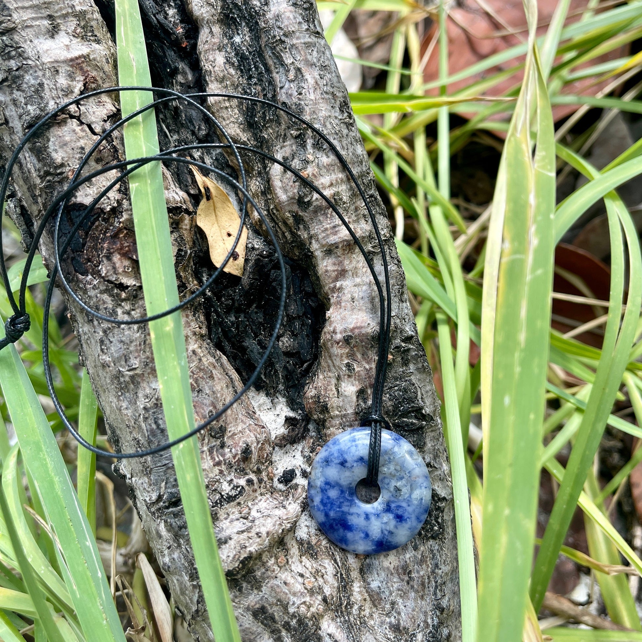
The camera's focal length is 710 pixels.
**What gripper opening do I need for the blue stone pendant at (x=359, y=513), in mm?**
30

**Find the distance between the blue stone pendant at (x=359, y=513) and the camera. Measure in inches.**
6.6

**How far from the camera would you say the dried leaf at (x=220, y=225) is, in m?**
0.178

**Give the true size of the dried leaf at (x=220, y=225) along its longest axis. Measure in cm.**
3.0

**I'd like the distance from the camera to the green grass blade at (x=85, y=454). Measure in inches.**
7.6

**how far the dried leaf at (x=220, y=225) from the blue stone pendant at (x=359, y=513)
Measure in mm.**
78

